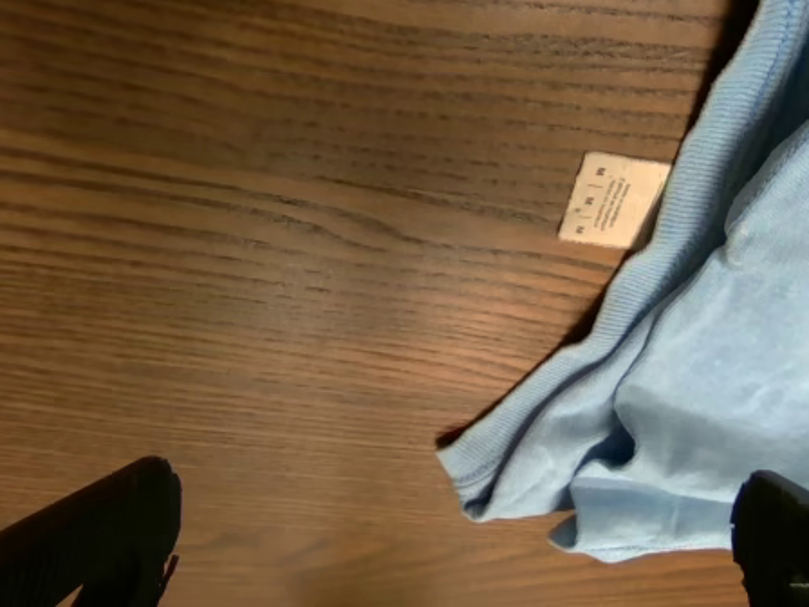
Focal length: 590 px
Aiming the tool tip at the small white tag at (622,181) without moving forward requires 43mm right and 28mm up.
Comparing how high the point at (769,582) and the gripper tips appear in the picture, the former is lower.
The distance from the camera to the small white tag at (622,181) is 156mm.
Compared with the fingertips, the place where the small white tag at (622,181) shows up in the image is higher.
